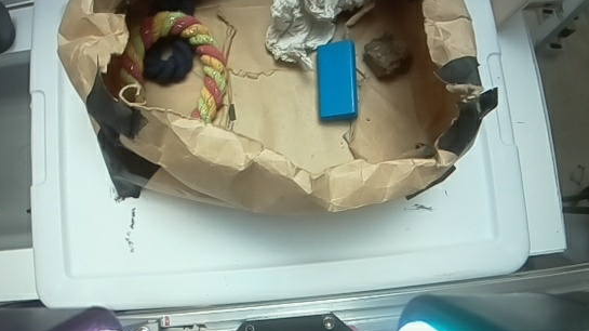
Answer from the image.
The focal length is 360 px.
What's the length of the vector from the blue block at [336, 80] to the paper bowl at [249, 170], in m? Format: JSON
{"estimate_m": 0.140}

Quick one: the blue block or the paper bowl, which is farther out from the camera? Format: JSON
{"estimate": "blue block"}

how long is the blue block actually, not in the image
Give it in m. Format: JSON
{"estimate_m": 0.064}

